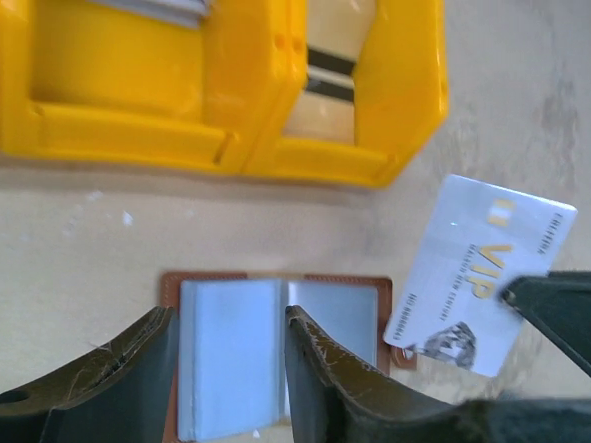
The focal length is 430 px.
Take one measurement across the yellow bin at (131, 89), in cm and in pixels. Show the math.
Physical span ≈ 12.5 cm
Opposite edges: (0, 86), (296, 86)
Apparent span = 296 − 0 = 296 px
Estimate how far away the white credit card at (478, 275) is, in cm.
19.4
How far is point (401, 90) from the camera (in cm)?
27.8
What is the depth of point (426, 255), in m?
0.195
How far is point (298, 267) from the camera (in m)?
0.302
